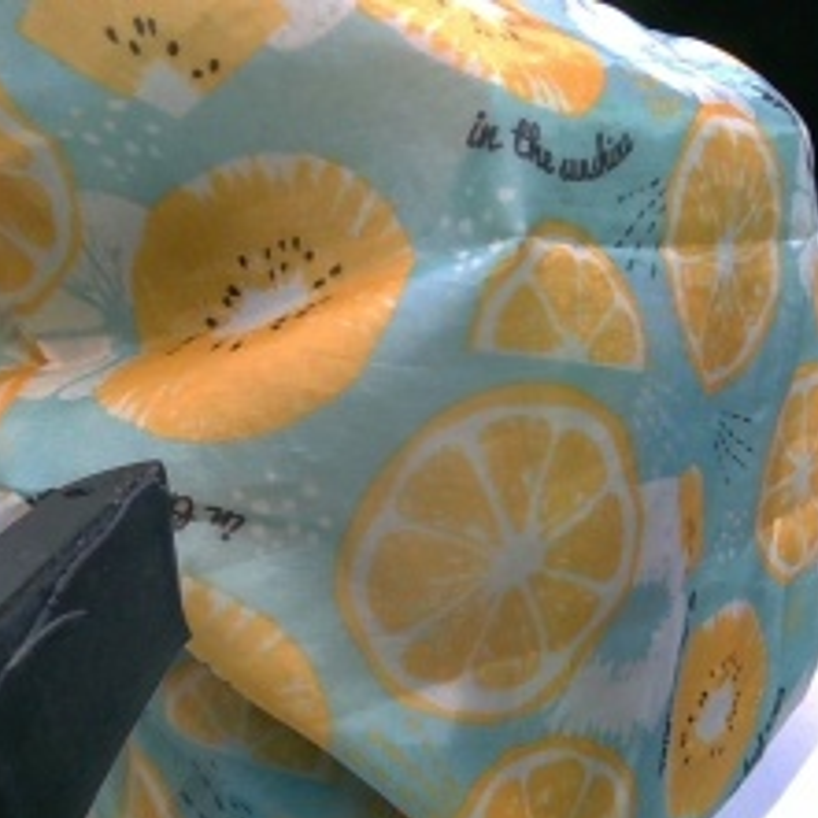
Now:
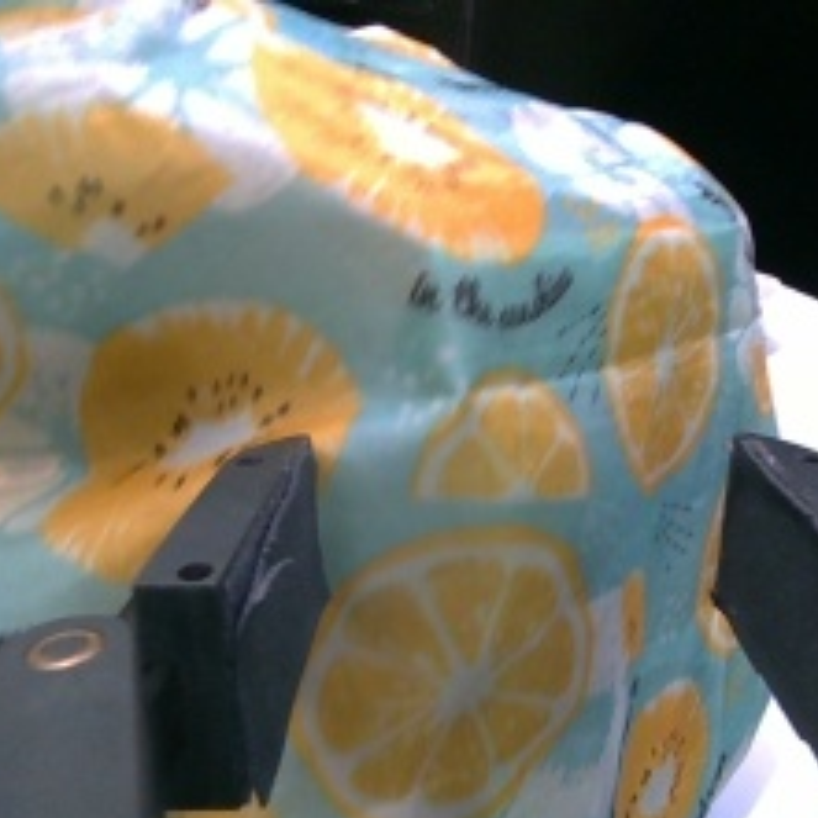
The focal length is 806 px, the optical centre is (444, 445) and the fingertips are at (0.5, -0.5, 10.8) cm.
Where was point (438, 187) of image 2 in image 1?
[495, 35]
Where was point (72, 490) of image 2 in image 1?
[124, 364]
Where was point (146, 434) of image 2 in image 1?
[198, 307]
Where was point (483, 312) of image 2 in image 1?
[542, 158]
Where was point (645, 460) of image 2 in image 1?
[704, 355]
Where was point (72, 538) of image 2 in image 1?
[126, 400]
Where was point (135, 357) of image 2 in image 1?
[187, 223]
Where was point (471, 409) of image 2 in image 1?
[528, 255]
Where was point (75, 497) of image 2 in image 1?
[128, 369]
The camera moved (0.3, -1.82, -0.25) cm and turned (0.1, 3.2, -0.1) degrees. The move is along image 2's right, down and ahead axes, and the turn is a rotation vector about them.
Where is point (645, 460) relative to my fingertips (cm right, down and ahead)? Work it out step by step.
Same point in image 1: (704, 355)
Lens distortion: small
Without the rotation = (704, 355) rotated by (-0.1, -3.2, 0.1) degrees = (655, 358)
Shift in y = 358 - 460 = -102 px
Pixels from centre = 358 - 445 = -87 px
Depth = (focal length × move down - pixels from centre × move ahead) / shift = (806 × (-1.82) - (-87) × (-0.25)) / (-102) = (-1466.92 - 21.75) / (-102) = -1488.67 / (-102) = 14.6 cm
Right of the camera = (x - centre x) × depth / focal length = (645 - 444) × 14.6 / 806 = 3.6 cm
Down from the camera = (y - centre y) × depth / focal length = (460 - 445) × 14.6 / 806 = 0.3 cm
From the fingertips = (right, down, depth) - fingertips = (3.6, 0.3, 14.6) - (0.5, -0.5, 10.8) = (3.1, 0.8, 3.8) cm
Would the fingertips close on that exact spot? no
